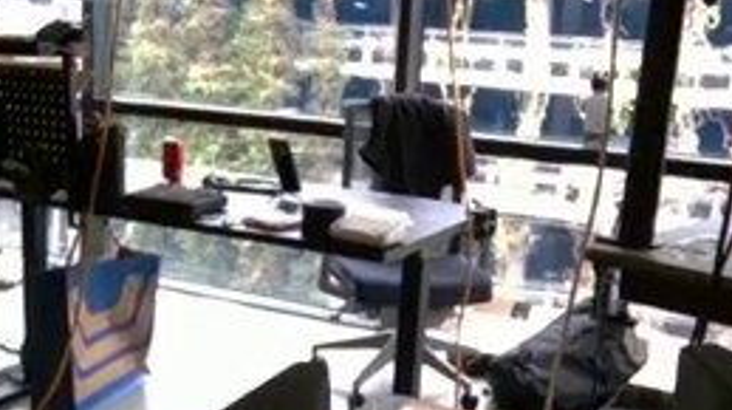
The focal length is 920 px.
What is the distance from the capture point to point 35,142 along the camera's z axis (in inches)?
99.55

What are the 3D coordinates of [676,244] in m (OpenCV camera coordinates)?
(0.418, 0.054, 1.213)

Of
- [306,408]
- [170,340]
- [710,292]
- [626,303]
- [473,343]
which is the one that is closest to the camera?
[306,408]

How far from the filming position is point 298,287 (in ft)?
12.350

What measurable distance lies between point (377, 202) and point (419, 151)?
61.8cm

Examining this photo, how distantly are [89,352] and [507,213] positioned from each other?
1581mm

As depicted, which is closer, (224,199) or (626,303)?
(626,303)

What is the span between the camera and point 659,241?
1227 millimetres

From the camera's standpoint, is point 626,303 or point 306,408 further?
point 626,303

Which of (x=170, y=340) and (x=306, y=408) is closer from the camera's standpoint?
(x=306, y=408)

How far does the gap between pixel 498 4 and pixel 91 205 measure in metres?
1.664

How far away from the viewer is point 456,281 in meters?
3.095

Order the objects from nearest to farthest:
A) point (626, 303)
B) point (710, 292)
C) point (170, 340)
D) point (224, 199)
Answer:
point (710, 292)
point (626, 303)
point (224, 199)
point (170, 340)

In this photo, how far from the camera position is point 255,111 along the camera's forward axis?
379.4 centimetres

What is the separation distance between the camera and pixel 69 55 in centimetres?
245.8

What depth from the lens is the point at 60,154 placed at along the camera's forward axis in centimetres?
249.6

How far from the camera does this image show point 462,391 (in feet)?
9.990

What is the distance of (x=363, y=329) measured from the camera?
361.5 cm

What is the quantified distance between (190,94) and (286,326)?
3.472 ft

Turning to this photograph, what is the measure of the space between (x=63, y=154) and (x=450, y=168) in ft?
4.451

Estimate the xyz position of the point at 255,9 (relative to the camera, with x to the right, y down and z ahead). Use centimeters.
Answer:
(-44.3, -78.6, 374.2)

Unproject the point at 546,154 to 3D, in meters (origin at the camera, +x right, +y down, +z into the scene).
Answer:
(0.667, -0.185, 3.357)

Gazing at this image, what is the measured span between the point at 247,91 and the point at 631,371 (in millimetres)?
1877
